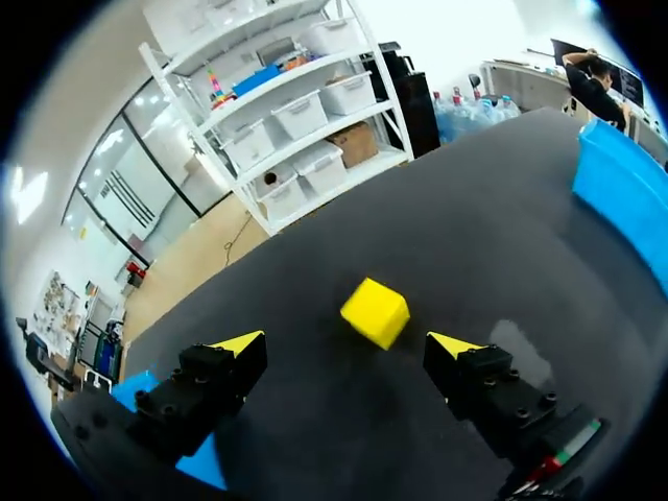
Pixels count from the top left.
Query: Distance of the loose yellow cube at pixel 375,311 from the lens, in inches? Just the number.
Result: 5.1
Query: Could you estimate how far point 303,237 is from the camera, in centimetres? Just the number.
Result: 24.8
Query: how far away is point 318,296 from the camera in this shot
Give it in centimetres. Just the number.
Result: 18.8
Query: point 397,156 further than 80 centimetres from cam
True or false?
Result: True.
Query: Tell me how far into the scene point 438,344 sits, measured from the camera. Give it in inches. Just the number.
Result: 3.5
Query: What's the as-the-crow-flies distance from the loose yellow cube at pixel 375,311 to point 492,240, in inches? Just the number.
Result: 4.7
